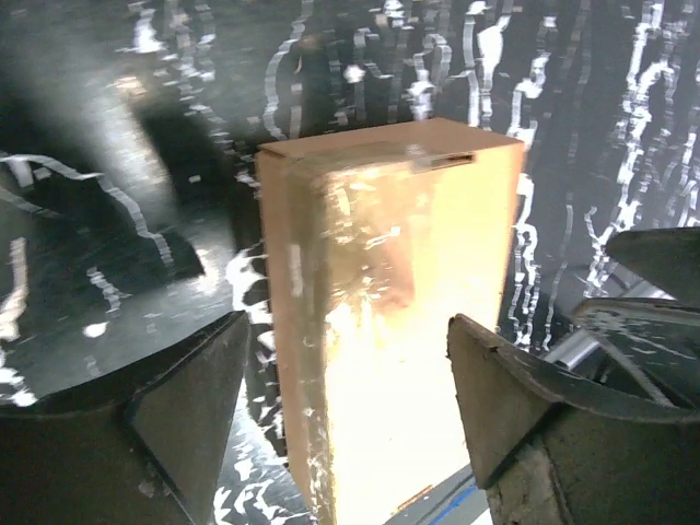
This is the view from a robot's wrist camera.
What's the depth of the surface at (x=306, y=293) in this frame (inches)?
5.8 in or so.
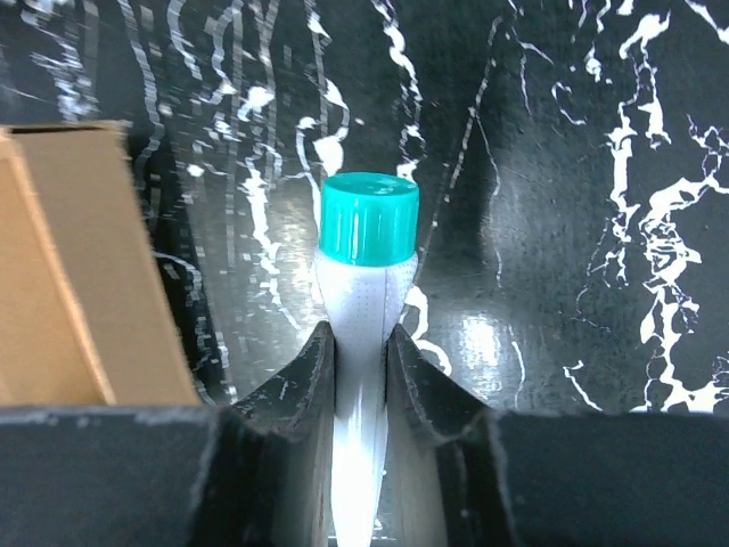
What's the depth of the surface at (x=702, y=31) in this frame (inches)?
7.7 in or so.
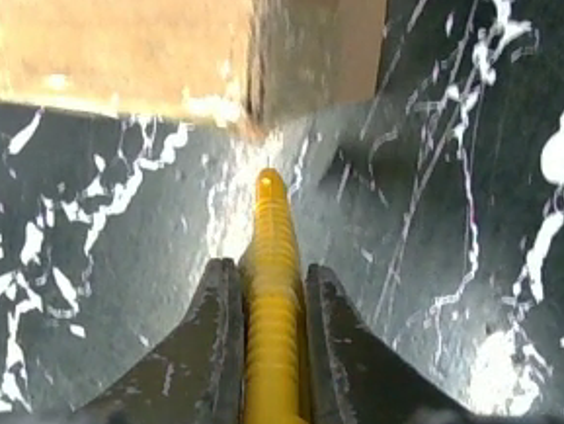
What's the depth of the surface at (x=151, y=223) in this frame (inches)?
10.2 in or so.
